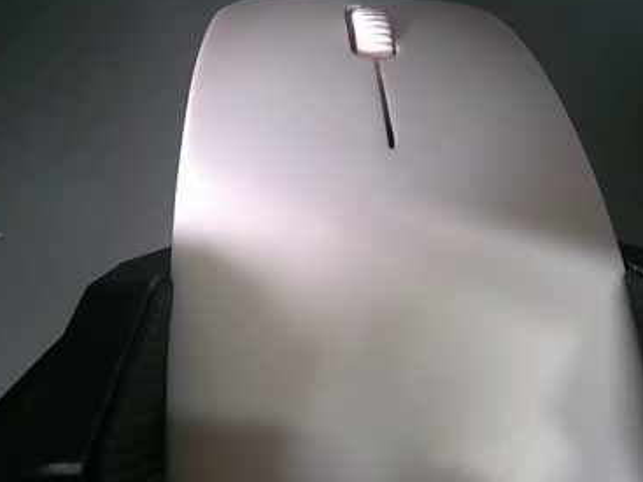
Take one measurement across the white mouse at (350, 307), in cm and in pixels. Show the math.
True size ≈ 5.2 cm
Endpoints: (172, 307), (628, 307)
Size in the image = 628 - 172 = 456 px
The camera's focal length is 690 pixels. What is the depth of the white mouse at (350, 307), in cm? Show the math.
Depth = focal length * true size / size in the image = 690 * 5.2 / 456 = 7.9 cm
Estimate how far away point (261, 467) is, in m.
0.07
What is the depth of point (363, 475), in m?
0.07
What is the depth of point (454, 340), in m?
0.08
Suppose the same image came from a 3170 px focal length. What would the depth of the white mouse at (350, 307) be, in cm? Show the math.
Depth = focal length * true size / size in the image = 3170 * 5.2 / 456 = 36.1 cm
